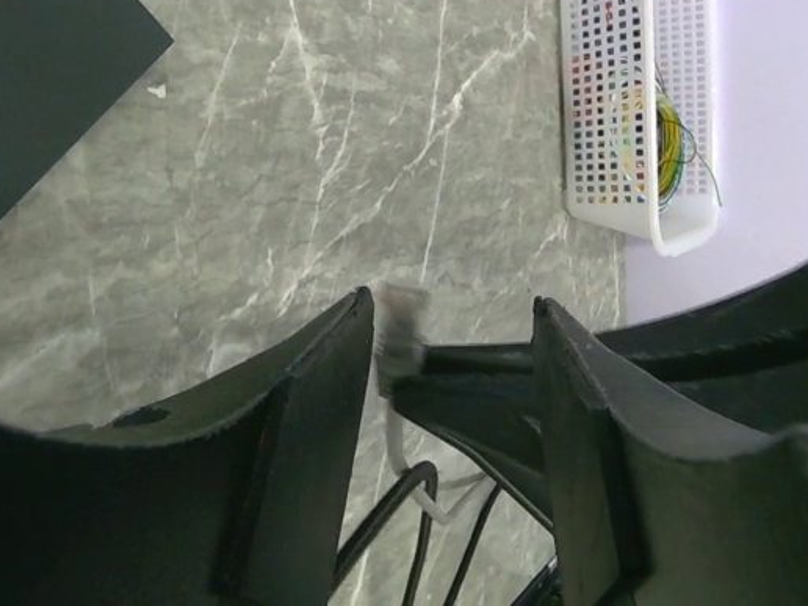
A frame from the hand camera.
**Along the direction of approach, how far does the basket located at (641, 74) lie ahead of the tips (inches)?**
Around 15 in forward.

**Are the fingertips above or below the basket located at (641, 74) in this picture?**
The fingertips appear below the basket located at (641, 74) in the picture.

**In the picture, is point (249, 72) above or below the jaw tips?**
Point (249, 72) appears above the jaw tips in the picture.

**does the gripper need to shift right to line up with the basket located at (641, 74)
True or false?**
True.

